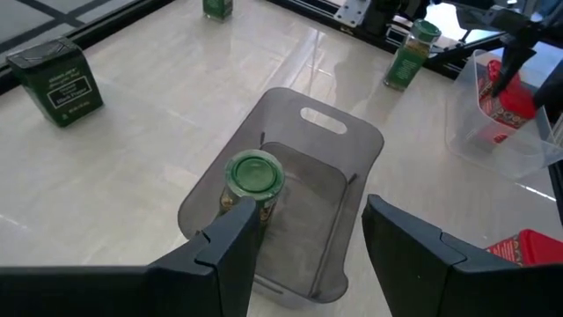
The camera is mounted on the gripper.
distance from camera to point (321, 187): 0.35 metres.
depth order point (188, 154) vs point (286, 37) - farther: Point (286, 37).
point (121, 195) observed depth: 0.30 metres.
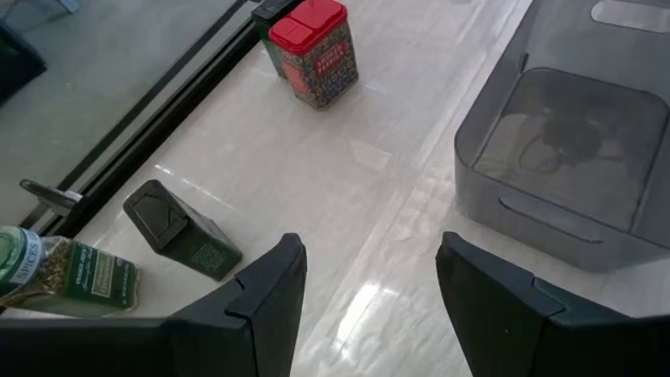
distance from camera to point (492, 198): 0.22 metres.
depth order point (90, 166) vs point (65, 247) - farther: Point (90, 166).
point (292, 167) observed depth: 0.33 metres.
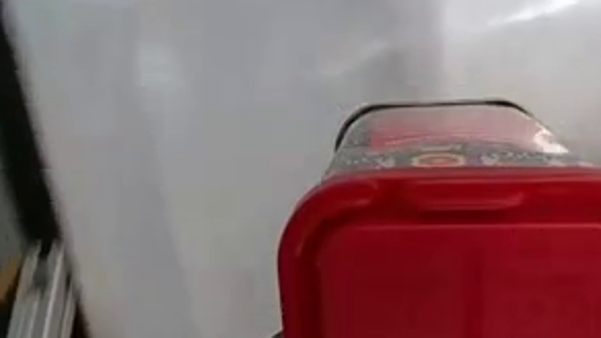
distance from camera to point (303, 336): 0.08 metres.
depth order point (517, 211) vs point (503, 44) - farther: Point (503, 44).
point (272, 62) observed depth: 0.30 metres.
